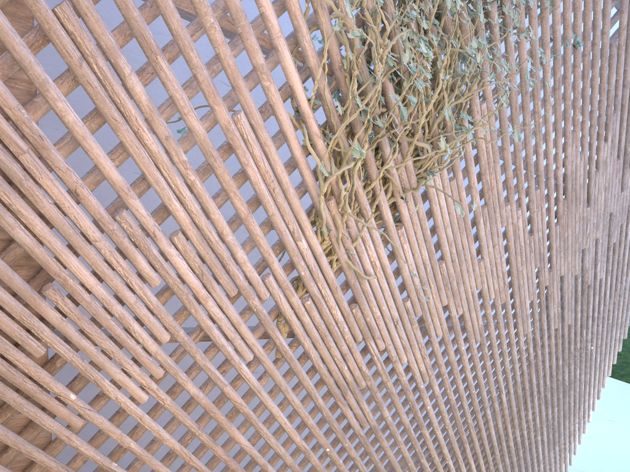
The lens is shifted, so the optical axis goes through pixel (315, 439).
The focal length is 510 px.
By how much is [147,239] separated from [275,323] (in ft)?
7.03

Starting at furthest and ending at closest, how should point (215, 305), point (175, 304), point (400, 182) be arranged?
point (175, 304)
point (400, 182)
point (215, 305)

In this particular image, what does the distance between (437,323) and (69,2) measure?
64.7 inches

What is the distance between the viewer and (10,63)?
0.96 metres

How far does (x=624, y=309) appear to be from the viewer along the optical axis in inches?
157

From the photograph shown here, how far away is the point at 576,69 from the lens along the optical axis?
218 centimetres

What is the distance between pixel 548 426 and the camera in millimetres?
3901

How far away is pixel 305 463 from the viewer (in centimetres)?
209

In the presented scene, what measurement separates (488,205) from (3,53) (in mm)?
1790

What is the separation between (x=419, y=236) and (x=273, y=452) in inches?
87.1

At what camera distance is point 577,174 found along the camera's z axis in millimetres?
2552

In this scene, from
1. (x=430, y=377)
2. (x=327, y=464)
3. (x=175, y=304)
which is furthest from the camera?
(x=175, y=304)

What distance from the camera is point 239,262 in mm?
1421

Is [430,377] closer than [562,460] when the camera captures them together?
Yes

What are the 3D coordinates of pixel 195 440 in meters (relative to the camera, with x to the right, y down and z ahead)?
(-0.79, 0.01, 3.35)

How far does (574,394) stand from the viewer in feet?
13.3

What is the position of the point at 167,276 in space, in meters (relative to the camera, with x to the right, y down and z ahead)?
(-0.38, -0.41, 1.29)

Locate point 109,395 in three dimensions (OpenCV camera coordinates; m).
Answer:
(-0.53, -0.11, 1.32)

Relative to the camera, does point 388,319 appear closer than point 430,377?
Yes

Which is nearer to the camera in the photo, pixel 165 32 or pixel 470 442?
pixel 165 32

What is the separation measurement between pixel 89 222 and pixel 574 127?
235cm

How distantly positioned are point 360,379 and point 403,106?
0.91 m

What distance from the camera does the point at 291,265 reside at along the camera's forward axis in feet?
5.33
